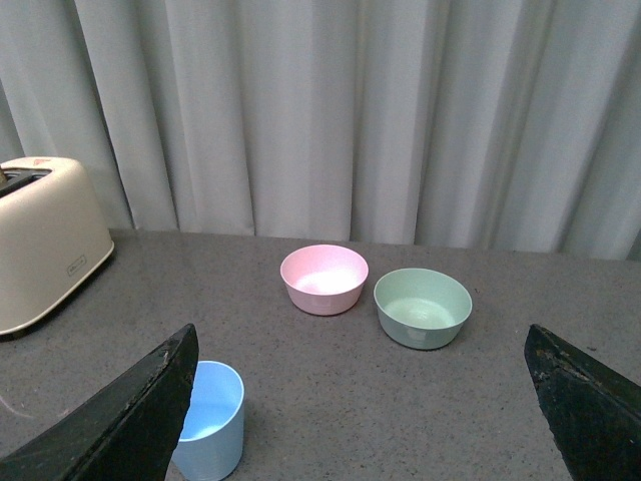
<question>Which is the far one, pixel (618, 398) or pixel (345, 235)?
(1) pixel (345, 235)
(2) pixel (618, 398)</question>
<answer>(1)</answer>
<question>Report the depth value at pixel (437, 278).
(1) 20.8 in
(2) 38.1 in</question>
<answer>(1)</answer>
<question>How far is pixel (475, 275) from where the picture was taken?
(1) 50.5 in
(2) 11.5 in
(3) 24.1 in
(4) 5.5 in</question>
<answer>(3)</answer>
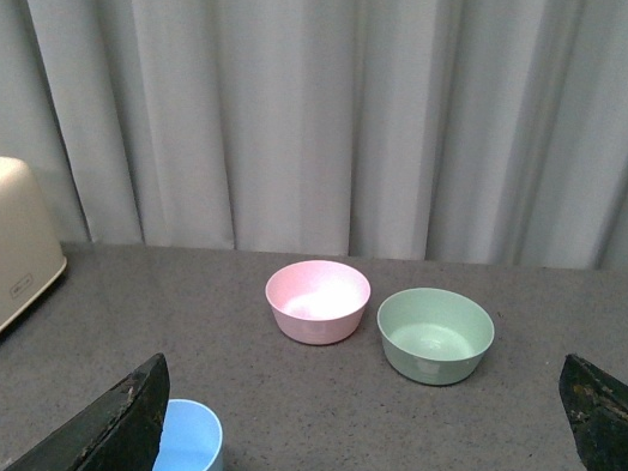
<question>Report the depth value at pixel (44, 91).
(1) 116.6 in
(2) 25.0 in
(3) 54.0 in
(4) 251.9 in</question>
<answer>(2)</answer>
<question>How far is pixel (414, 426) from where the picture was taken?
(1) 16.6 in
(2) 10.2 in</question>
<answer>(1)</answer>
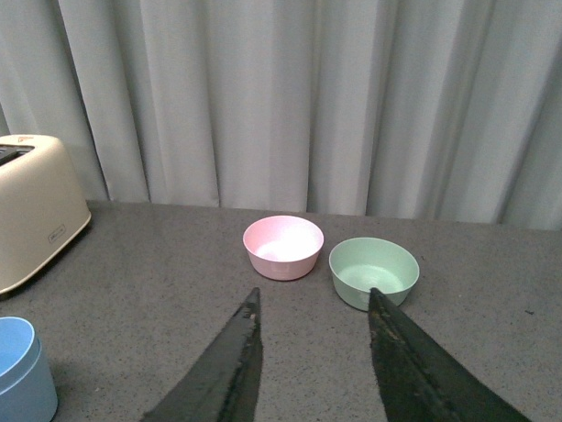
<question>Report the depth value at pixel (400, 165).
(1) 55.8 in
(2) 26.4 in
(3) 12.5 in</question>
<answer>(2)</answer>
<question>How far is pixel (147, 153) from where the picture was taken?
(1) 107.6 in
(2) 27.2 in
(3) 54.1 in</question>
<answer>(2)</answer>
